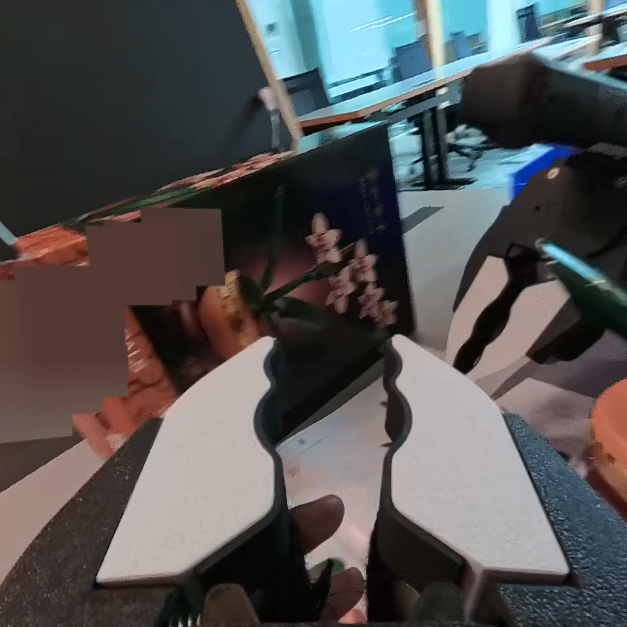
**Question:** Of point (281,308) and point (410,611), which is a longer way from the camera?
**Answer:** point (281,308)

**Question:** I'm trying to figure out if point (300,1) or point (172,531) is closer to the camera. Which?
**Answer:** point (172,531)

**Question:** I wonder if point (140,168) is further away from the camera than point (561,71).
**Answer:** yes

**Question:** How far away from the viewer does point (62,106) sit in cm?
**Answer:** 32

